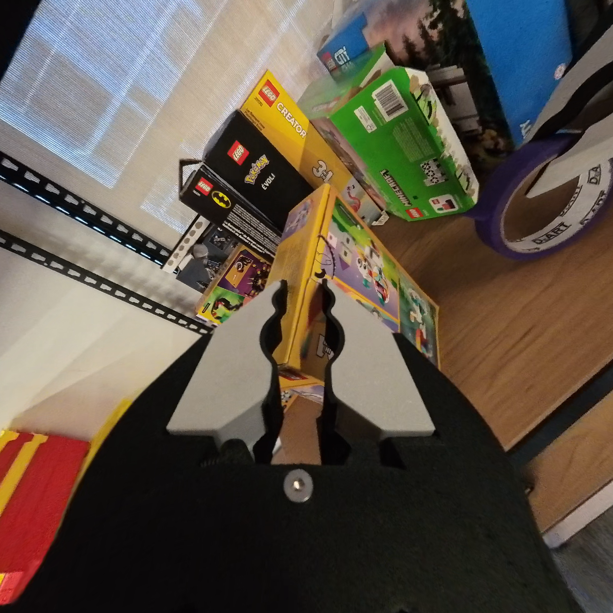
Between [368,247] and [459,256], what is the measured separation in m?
0.164

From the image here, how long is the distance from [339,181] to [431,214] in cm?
14.6

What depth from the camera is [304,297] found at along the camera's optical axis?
13.4 cm

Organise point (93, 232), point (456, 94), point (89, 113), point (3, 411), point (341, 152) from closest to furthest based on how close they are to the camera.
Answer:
point (456, 94) < point (341, 152) < point (89, 113) < point (93, 232) < point (3, 411)

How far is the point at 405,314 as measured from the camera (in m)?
0.225

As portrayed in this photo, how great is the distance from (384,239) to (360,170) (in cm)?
11.2

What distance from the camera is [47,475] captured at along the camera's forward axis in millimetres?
621

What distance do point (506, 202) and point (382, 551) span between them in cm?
24.8

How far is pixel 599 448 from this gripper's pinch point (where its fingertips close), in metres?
0.712

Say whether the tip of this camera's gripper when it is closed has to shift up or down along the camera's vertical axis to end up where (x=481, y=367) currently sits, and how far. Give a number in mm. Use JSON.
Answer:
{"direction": "down", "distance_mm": 69}

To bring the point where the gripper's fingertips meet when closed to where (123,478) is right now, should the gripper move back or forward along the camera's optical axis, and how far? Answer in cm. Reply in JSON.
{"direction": "back", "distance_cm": 9.8}

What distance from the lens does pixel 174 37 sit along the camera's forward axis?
0.470 m

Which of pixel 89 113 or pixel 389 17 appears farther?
pixel 89 113

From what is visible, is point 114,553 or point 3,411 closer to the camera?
point 114,553

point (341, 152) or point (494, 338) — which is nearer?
point (494, 338)

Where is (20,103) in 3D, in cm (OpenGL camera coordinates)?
(-47.6, 33.8, -42.8)

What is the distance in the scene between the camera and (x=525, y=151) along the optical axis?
0.196 m

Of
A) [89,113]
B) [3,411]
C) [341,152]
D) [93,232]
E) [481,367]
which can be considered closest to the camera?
[481,367]

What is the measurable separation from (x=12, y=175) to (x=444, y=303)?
729 mm

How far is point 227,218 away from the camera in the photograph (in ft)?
1.083

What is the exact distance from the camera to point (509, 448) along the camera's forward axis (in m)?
0.197

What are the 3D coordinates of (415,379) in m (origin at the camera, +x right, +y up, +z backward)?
(0.033, -0.022, -0.077)

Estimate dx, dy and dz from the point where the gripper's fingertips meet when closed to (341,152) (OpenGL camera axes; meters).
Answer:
(0.049, 0.201, -0.207)

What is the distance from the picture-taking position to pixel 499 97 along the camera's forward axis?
0.244 m

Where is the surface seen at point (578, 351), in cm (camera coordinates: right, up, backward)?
(20.4, -3.4, -19.3)

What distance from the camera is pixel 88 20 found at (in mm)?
421

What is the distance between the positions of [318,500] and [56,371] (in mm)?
873
